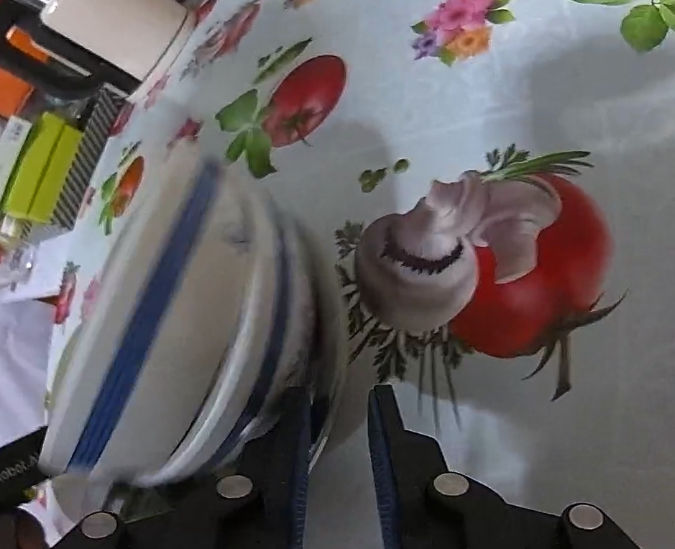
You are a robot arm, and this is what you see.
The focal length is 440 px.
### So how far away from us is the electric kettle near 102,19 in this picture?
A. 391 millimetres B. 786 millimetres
A

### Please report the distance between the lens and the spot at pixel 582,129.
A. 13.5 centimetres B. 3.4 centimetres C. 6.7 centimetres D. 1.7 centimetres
A

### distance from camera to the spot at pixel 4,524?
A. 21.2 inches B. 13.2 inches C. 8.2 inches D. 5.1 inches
D

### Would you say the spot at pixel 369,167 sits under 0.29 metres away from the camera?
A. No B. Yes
B

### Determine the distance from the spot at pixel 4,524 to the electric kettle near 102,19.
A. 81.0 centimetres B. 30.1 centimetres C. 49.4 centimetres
C

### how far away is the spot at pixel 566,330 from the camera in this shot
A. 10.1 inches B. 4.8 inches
B

